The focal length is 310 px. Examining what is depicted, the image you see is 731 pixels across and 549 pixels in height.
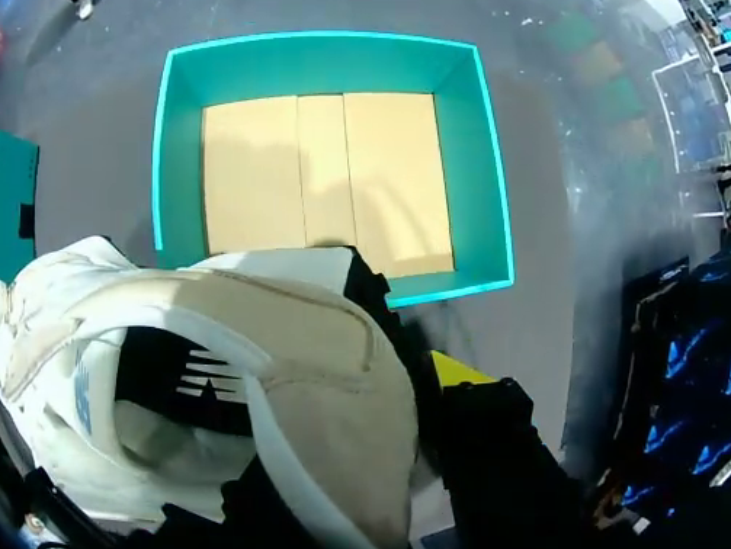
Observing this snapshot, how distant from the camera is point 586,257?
1.482 metres

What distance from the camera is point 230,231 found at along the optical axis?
15.02 inches

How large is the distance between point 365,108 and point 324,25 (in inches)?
7.06

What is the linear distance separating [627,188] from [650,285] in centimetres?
86.0

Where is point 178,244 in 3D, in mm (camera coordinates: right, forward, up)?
(-203, 287, 27)

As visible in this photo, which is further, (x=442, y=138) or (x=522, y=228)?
(x=522, y=228)

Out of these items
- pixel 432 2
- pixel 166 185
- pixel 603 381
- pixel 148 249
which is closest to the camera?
pixel 166 185

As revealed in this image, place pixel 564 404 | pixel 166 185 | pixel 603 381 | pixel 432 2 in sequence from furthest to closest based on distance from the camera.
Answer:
pixel 603 381
pixel 564 404
pixel 432 2
pixel 166 185

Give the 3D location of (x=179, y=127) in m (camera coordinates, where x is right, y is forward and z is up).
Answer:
(-0.220, 0.278, 0.160)

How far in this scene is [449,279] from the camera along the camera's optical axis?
14.45 inches

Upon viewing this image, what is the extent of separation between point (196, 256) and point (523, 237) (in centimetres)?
50.2

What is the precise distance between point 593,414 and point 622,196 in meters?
1.628

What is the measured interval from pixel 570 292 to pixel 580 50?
7.188 feet

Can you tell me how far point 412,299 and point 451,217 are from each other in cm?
19.3

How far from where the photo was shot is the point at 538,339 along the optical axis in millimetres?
503

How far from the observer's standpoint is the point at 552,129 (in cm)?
47.3

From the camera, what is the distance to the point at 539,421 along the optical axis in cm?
53.0

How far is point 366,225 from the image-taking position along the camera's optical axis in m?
0.416

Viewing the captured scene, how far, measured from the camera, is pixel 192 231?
334 millimetres

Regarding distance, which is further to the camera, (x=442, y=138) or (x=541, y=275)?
(x=541, y=275)

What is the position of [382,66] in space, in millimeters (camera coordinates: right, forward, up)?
(16, 324, 262)

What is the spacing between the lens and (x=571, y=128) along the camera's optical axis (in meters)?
1.395

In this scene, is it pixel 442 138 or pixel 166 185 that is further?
pixel 442 138
